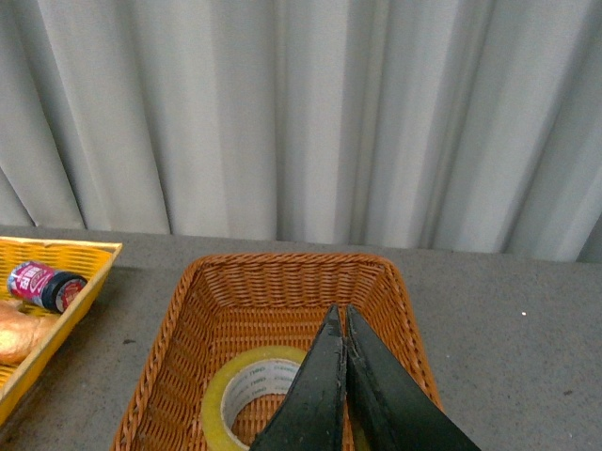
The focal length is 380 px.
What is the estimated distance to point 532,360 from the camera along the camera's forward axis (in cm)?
41.4

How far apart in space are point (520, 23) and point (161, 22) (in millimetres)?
434

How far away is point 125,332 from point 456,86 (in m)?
0.523

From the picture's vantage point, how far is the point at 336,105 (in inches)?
19.17

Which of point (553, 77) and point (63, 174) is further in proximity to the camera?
point (63, 174)

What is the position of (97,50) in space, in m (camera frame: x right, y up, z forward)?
(-0.247, 0.218, 0.450)

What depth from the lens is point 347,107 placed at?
493 millimetres

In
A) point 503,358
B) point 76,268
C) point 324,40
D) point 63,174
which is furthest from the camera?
point 63,174

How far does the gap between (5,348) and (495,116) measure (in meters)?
0.638

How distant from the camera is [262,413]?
1.138ft

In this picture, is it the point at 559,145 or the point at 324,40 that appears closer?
the point at 324,40

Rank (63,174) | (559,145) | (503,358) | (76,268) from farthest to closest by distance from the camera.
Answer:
(63,174) → (559,145) → (76,268) → (503,358)

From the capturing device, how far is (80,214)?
2.042 ft

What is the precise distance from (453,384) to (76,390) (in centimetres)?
38.8

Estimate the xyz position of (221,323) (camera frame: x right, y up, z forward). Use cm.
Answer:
(-9.4, -11.0, 44.1)

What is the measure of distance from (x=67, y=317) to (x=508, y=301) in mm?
530

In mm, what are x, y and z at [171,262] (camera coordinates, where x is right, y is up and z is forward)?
(-194, -49, 559)

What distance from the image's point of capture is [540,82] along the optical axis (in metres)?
0.456

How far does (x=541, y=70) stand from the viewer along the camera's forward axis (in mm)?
450

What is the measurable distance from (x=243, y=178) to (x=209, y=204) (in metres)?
0.077

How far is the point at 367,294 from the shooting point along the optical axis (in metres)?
0.454

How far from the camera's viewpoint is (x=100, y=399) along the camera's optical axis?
369 millimetres
